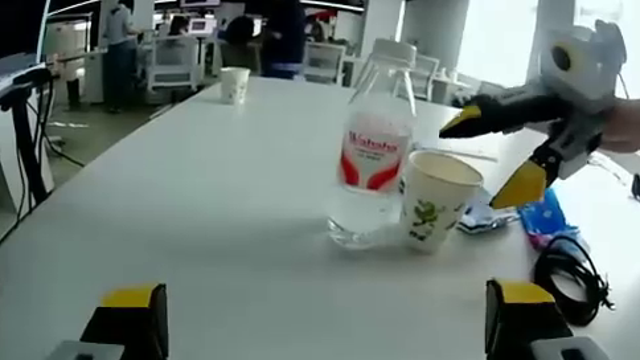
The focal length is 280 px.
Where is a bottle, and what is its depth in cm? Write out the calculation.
Pixel: (380, 119)
Opposite edges: (343, 139), (407, 150)
Size in the image = √((407 - 343)² + (150 - 139)²) = 65 px
Physical size ≈ 4.9 cm
Depth = focal length · physical size / size in the image = 280 · 4.9 / 65 = 21.1 cm
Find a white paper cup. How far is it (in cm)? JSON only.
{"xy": [442, 181], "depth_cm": 21.2}
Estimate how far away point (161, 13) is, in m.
4.353
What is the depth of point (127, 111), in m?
2.667
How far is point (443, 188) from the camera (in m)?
0.214
